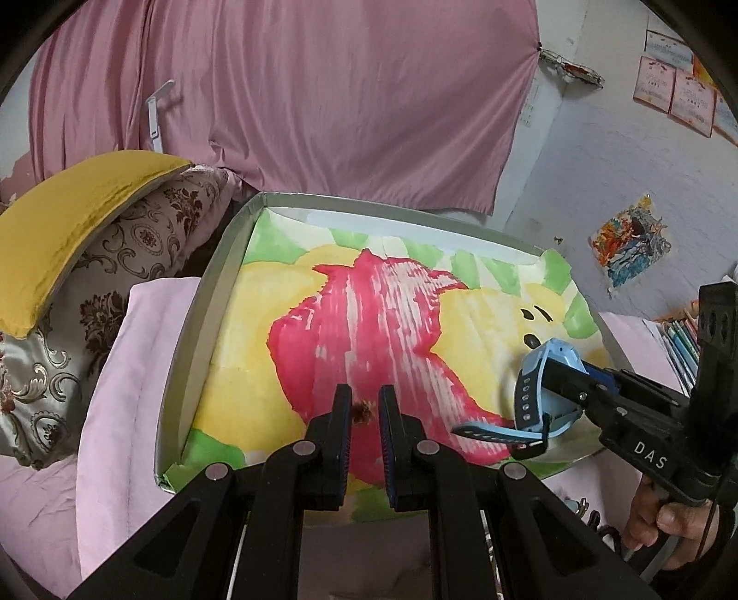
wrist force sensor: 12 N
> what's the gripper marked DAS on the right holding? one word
watch
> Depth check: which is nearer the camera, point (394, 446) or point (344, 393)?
point (394, 446)
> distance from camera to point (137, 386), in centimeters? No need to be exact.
12 centimeters
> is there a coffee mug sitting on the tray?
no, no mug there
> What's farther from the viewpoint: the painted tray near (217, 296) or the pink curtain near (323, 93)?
the pink curtain
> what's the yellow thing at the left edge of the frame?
a cushion
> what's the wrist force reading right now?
The wrist force sensor reads 12 N.
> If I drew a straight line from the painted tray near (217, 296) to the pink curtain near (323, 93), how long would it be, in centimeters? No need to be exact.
107 centimeters
